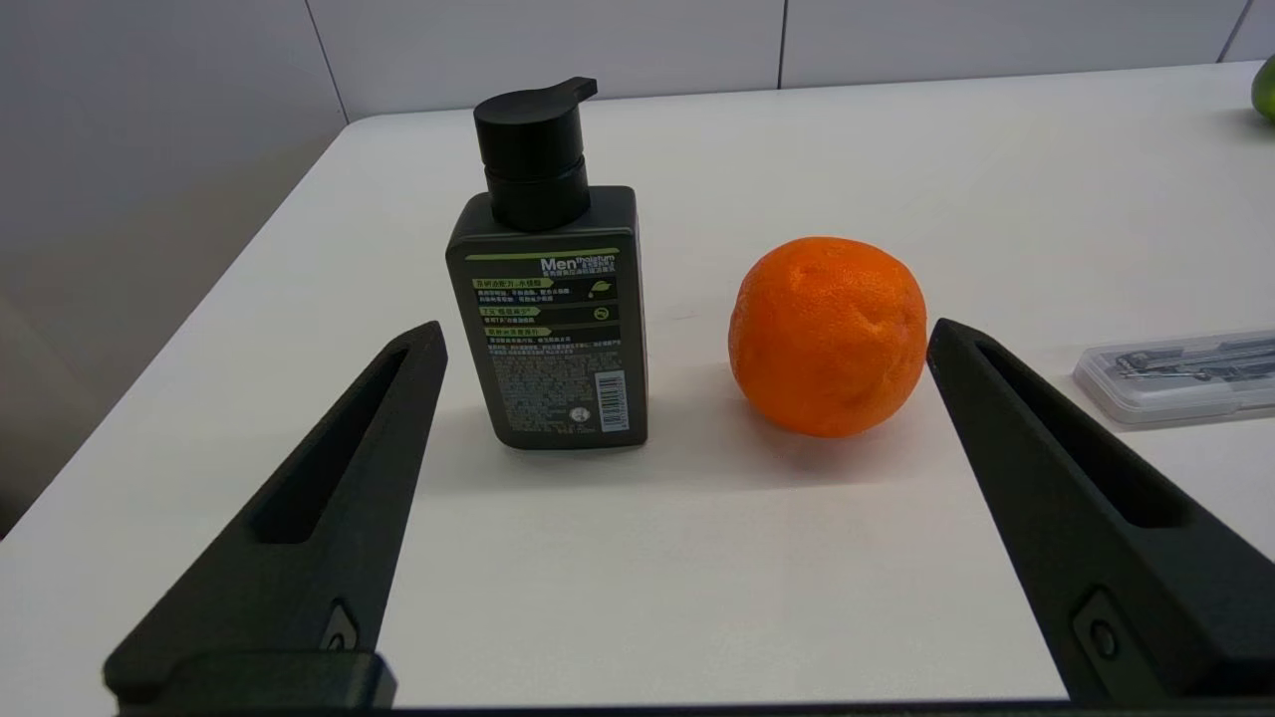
Q: Which side of the image is free of the orange at pixel (830,305), right or left?
A: left
Q: Which way should I push the dark pump bottle at pixel (542,250) to get it farther from the orange at pixel (830,305): right or left, from the camera's view?
A: left
